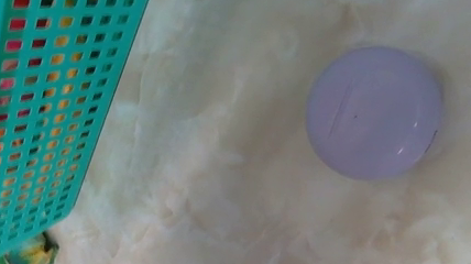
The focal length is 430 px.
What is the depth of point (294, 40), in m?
0.192
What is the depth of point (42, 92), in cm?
23.7
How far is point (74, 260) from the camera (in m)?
0.383
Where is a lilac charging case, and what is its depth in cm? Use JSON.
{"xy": [374, 102], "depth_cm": 15.2}
